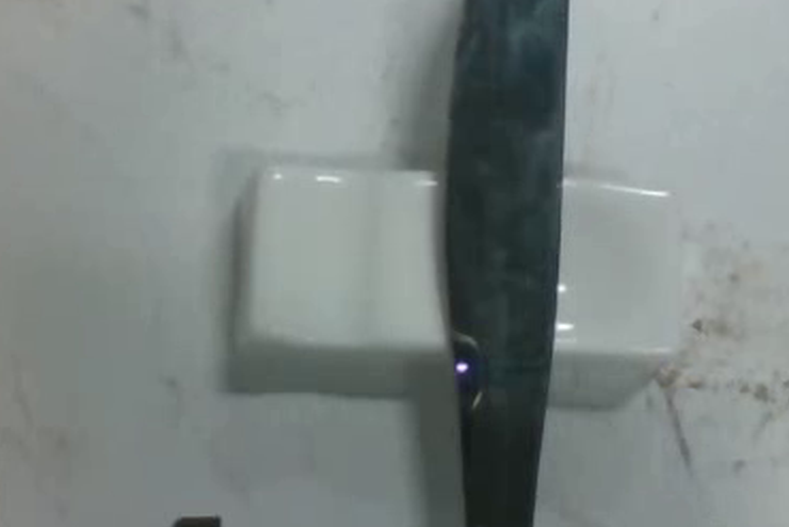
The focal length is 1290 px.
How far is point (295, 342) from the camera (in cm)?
20.5
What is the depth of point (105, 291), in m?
0.22
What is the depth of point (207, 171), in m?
0.23
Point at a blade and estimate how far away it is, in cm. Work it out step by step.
Pixel: (504, 190)
Endpoints: (448, 302), (555, 306)
Apparent size = sqrt((555 - 448)**2 + (306 - 302)**2) = 107 px
Real size ~ 1.7 cm
Depth = focal length * real size / apparent size = 1290 * 1.7 / 107 = 20.5 cm
